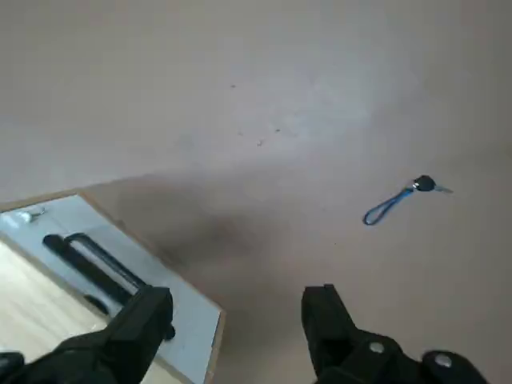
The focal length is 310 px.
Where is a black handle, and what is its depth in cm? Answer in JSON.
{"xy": [81, 238], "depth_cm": 38.7}
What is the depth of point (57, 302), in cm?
34.6
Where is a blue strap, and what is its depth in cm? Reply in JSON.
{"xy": [378, 212], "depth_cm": 53.7}
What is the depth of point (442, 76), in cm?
50.0
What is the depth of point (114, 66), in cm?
50.5
